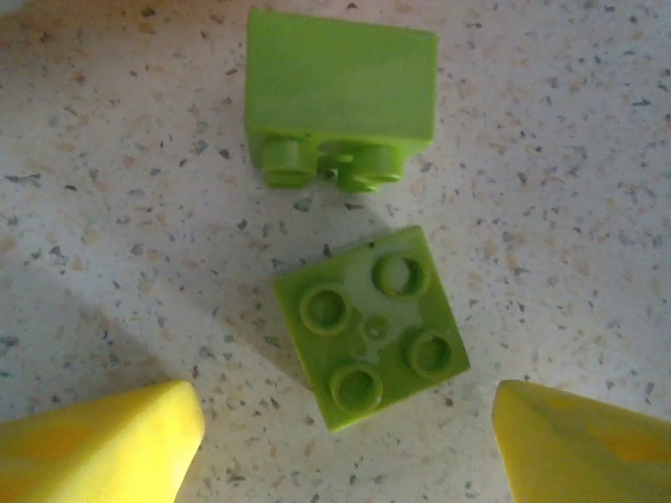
- Camera distance of the studs-up lego located at (373, 327)?
- About 7.8 cm.
- How far should the jaws open to grab the tipped lego located at (341, 101)?
- About 3.1 cm.
- So how far away from us is the tipped lego located at (341, 101) in this picture?
- About 6.5 cm.
